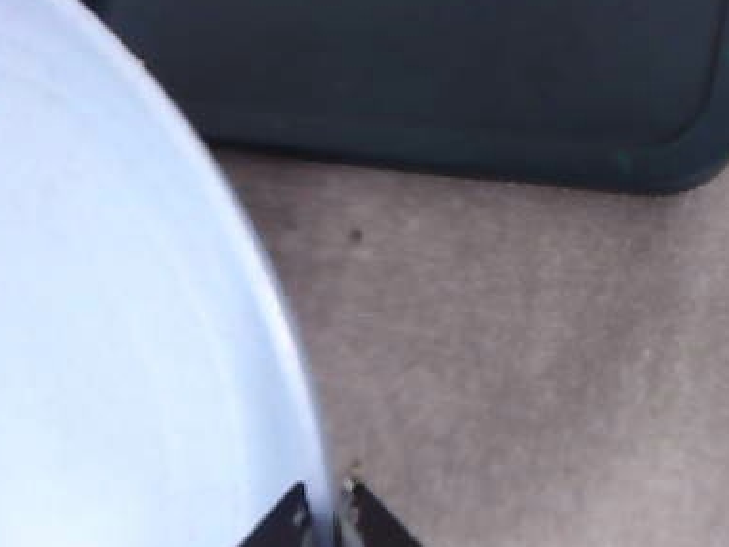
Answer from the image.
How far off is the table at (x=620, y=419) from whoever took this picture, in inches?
I'd estimate 9.7 in.
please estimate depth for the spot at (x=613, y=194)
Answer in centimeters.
Close to 26.0 cm.
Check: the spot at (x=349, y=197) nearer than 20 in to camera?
yes
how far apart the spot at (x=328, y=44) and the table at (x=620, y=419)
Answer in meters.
Roughly 0.153 m in a straight line.
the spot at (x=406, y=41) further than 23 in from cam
no
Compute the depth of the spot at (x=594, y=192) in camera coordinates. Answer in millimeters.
261 mm or so.
